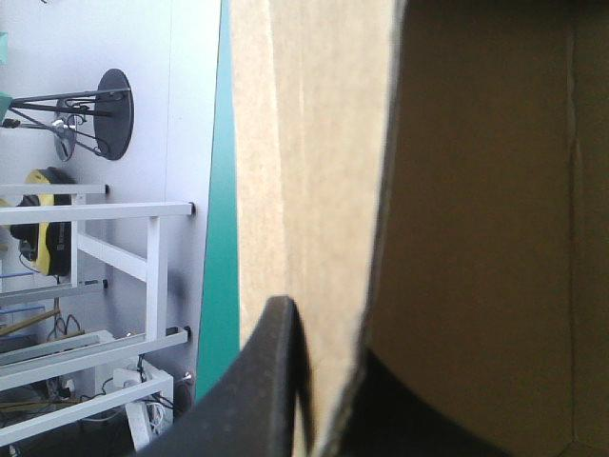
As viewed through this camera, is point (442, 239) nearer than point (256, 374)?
No

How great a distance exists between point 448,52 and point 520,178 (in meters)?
0.065

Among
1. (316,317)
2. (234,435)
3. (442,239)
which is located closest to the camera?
(234,435)

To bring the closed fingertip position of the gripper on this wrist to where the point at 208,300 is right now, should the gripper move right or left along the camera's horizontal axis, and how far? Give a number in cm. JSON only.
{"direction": "left", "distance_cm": 8.4}

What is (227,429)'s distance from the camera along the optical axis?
65mm

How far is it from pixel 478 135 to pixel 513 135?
1.9 cm

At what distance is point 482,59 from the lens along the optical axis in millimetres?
211

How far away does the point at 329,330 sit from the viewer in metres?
0.082

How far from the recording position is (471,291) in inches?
8.00

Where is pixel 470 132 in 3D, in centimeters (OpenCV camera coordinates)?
(7.4, -3.2, 20.6)

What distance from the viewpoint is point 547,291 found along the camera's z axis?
218 mm

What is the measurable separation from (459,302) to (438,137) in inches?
2.77

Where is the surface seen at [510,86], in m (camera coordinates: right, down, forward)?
(0.095, -0.054, 0.215)

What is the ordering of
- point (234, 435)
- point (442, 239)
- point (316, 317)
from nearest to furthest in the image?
1. point (234, 435)
2. point (316, 317)
3. point (442, 239)

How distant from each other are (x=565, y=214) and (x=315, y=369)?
0.183 m

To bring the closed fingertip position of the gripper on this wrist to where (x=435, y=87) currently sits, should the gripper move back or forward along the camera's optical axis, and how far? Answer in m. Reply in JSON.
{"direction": "forward", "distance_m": 0.081}

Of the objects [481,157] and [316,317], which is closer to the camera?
[316,317]

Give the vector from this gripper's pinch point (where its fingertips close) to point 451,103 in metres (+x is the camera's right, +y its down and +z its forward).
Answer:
(0.063, -0.075, 0.083)

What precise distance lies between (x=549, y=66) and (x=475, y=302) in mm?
116

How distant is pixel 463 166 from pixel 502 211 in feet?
0.094

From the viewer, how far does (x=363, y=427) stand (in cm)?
6.4

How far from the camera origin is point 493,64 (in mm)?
212

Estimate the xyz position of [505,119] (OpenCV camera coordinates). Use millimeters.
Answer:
(92, -39, 213)

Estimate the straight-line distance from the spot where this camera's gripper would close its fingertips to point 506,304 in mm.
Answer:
127

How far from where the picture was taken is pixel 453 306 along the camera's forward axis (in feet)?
0.653

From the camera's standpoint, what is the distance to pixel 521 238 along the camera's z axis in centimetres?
21.4

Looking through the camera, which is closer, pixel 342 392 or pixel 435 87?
pixel 342 392
